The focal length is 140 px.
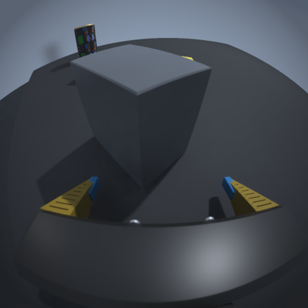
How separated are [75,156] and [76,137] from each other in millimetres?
30

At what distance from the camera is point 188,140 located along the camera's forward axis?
5.14 inches

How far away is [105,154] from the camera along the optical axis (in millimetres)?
142

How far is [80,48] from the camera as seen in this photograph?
1.014ft

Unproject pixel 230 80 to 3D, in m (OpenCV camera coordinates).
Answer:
(0.192, -0.185, 0.285)

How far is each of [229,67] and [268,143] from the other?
0.339 metres

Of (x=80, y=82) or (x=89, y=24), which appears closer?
(x=80, y=82)

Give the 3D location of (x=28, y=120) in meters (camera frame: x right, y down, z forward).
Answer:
(-0.225, -0.060, 0.176)

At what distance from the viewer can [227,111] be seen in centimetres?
19.9

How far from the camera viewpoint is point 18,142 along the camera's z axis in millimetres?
148

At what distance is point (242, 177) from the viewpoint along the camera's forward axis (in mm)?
131

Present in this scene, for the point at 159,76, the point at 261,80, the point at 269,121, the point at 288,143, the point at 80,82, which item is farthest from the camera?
the point at 261,80

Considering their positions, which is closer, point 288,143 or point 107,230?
point 107,230

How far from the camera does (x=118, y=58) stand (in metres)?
0.075

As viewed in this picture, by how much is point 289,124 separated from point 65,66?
25.56 inches

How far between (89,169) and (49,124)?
0.116 metres

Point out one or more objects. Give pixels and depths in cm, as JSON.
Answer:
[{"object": "can", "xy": [86, 39], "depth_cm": 29.0}, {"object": "box", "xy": [141, 105], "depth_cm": 5.3}]

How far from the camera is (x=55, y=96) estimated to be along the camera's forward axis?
0.217m
